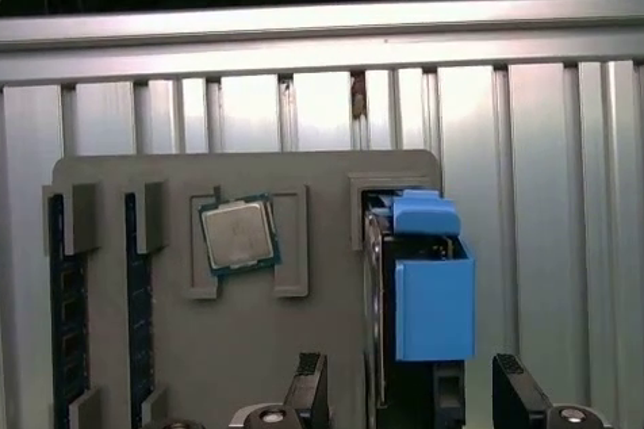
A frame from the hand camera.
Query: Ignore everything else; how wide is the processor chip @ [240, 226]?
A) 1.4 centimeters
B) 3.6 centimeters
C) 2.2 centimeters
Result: B
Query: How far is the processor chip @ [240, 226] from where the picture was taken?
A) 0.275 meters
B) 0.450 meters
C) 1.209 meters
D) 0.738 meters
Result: A
